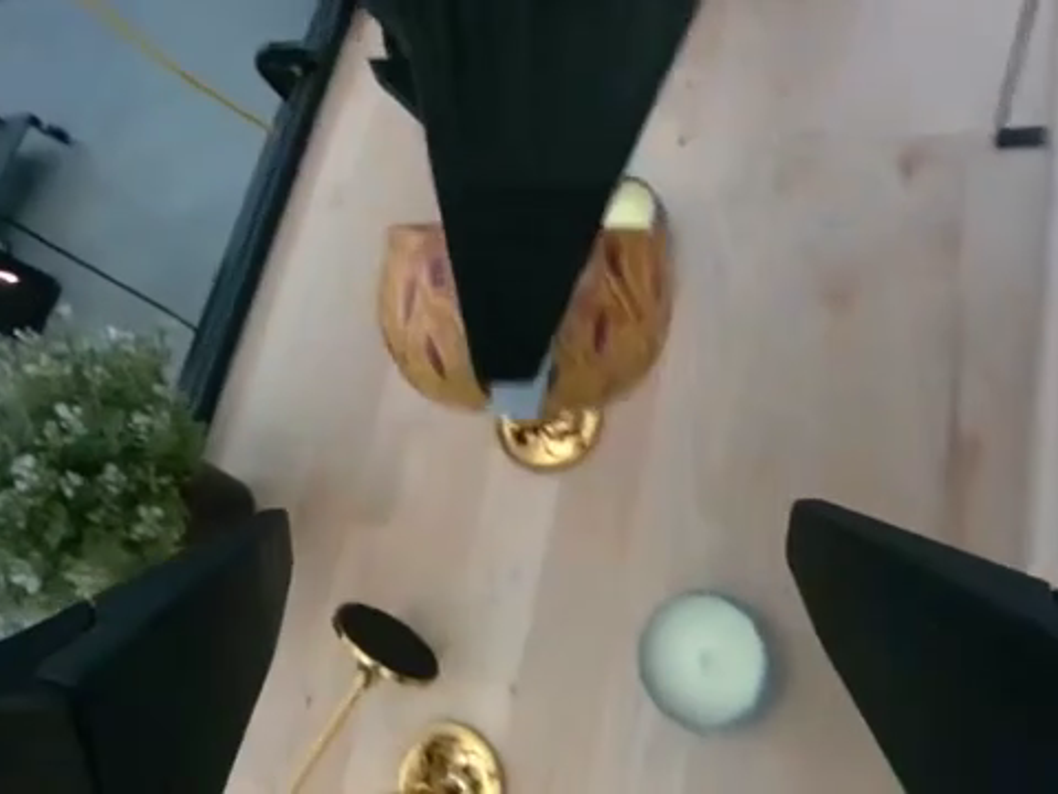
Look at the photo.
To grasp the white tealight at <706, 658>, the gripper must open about 6 centimetres.
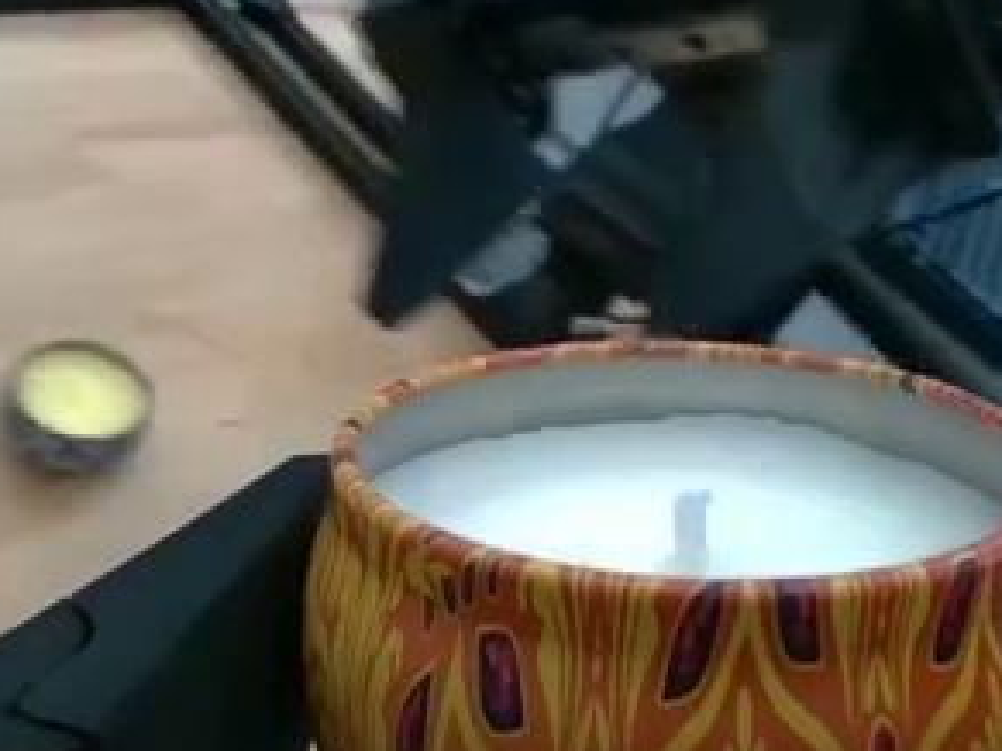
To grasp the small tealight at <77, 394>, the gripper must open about 6 centimetres.
